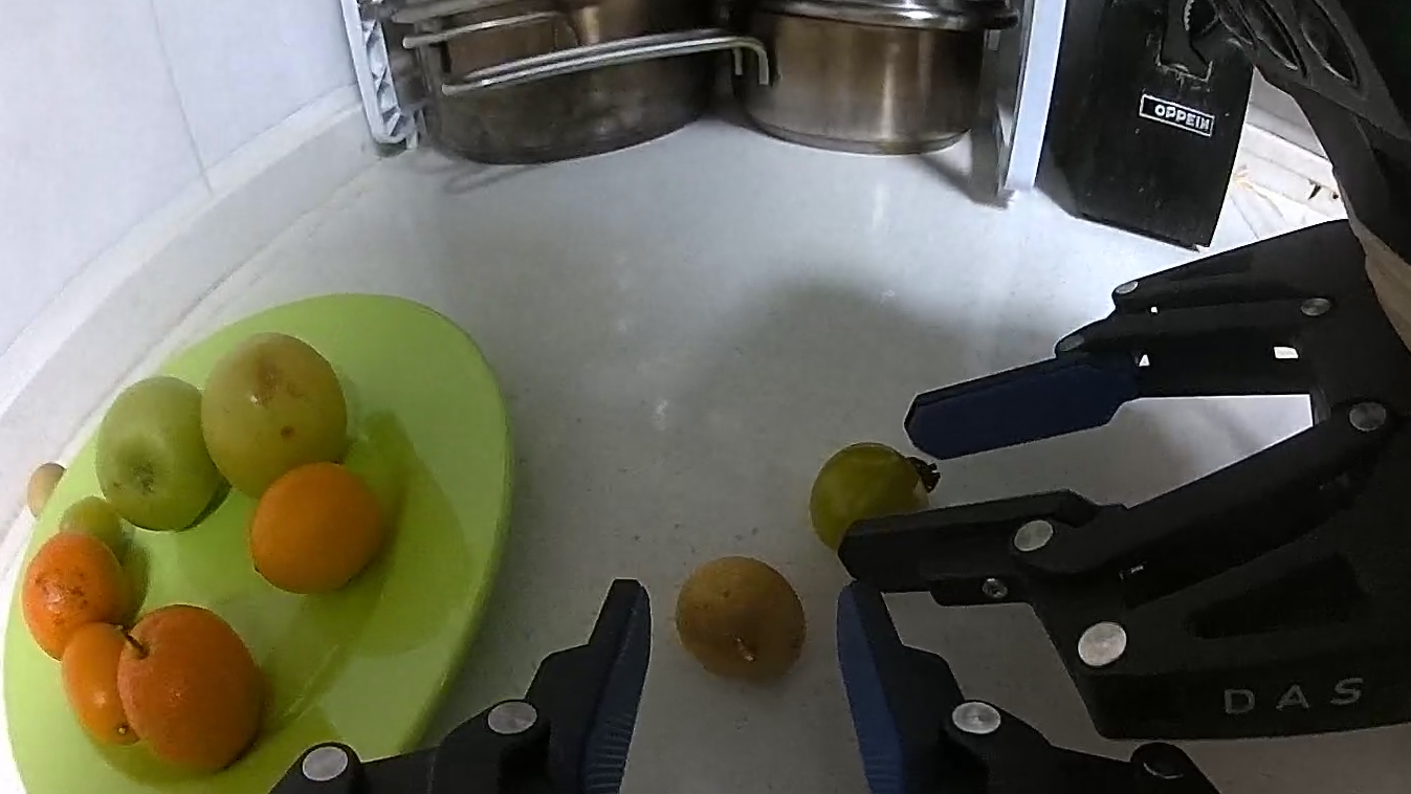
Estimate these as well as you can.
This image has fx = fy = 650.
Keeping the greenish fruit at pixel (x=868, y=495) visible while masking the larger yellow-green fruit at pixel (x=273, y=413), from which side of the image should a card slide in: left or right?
left

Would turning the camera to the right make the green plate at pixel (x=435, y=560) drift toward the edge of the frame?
yes

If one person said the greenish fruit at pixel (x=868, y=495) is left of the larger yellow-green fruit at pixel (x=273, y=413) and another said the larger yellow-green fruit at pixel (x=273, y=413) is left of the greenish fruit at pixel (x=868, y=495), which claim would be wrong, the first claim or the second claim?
the first claim

